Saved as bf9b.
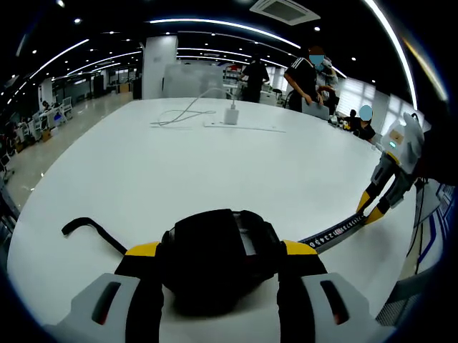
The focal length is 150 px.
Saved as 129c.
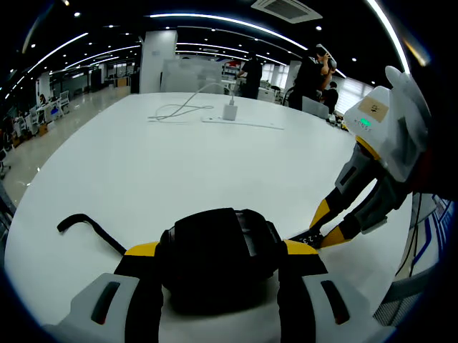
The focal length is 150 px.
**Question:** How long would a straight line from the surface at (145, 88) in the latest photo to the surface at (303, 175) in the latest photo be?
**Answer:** Straight-line distance, the surface at (145, 88) in the latest photo to the surface at (303, 175) in the latest photo: 207.7 in.

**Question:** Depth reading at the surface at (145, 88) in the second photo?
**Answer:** The picture puts the surface at (145, 88) in the second photo at a depth of 151.5 in.

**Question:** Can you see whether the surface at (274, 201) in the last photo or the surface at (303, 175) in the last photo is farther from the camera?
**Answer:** Out of the surface at (274, 201) in the last photo and the surface at (303, 175) in the last photo, the one further from the camera is the surface at (303, 175) in the last photo.

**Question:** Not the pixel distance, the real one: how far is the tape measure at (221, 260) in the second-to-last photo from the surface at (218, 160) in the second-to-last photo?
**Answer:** A string stretched from the tape measure at (221, 260) in the second-to-last photo to the surface at (218, 160) in the second-to-last photo would measure 9.5 in.

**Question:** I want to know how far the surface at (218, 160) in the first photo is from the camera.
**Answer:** The surface at (218, 160) in the first photo has a depth from the camera of 11.8 in.

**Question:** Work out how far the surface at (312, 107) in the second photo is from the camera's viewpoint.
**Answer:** The surface at (312, 107) in the second photo is at a depth of 47.5 in.

